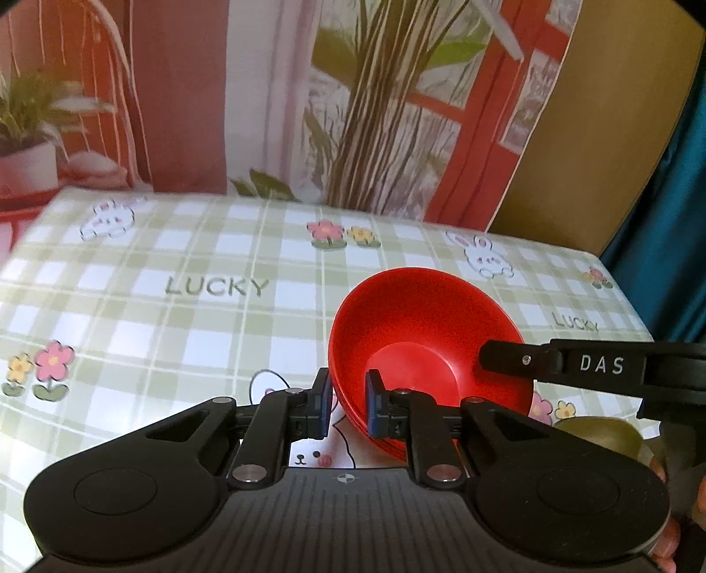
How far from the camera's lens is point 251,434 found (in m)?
0.074

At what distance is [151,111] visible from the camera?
0.971 ft

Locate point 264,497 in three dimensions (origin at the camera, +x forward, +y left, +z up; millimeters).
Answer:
(52, 15, -37)

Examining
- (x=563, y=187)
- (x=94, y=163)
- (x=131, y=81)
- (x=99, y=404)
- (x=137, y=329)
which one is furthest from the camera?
(x=563, y=187)

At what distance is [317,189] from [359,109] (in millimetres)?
130

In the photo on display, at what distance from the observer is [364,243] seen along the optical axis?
1.177 ft

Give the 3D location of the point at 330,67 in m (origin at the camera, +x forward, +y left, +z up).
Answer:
(0.293, 0.017, 0.247)

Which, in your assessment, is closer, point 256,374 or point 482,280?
point 256,374

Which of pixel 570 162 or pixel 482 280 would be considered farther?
pixel 570 162

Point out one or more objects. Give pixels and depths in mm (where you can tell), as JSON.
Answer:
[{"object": "olive dish", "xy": [600, 434], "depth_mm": 187}, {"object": "teal curtain", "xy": [671, 212]}, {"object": "red bowl", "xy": [424, 348], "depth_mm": 212}, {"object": "table", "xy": [133, 309], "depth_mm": 237}]

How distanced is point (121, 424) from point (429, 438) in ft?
0.679

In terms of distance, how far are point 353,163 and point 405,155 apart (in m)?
0.068

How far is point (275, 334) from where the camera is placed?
25.4 cm

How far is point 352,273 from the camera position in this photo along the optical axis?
0.320 m

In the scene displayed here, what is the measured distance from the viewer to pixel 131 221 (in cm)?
31.0

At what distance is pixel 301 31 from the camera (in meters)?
0.254

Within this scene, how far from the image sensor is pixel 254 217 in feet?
1.161

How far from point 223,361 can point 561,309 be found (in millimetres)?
386
